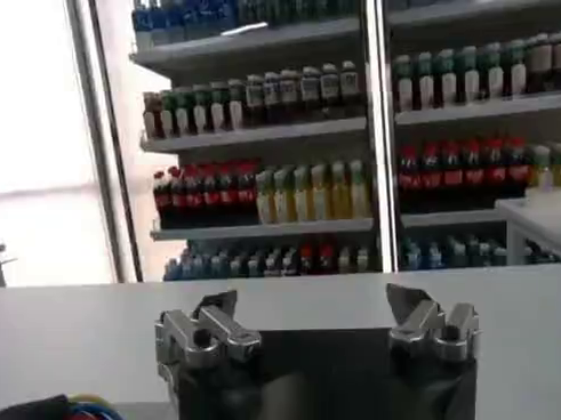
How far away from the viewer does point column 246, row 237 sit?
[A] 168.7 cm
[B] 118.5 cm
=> [A] 168.7 cm
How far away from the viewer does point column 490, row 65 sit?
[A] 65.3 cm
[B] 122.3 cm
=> [B] 122.3 cm
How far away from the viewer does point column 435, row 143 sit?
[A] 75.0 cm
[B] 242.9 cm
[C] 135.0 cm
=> [C] 135.0 cm
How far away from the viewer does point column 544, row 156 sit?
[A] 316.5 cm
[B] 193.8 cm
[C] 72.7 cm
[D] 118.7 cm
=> [D] 118.7 cm
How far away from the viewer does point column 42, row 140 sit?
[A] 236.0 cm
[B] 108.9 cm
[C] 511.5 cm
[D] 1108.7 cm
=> [A] 236.0 cm
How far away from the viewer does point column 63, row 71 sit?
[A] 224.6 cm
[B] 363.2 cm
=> [A] 224.6 cm
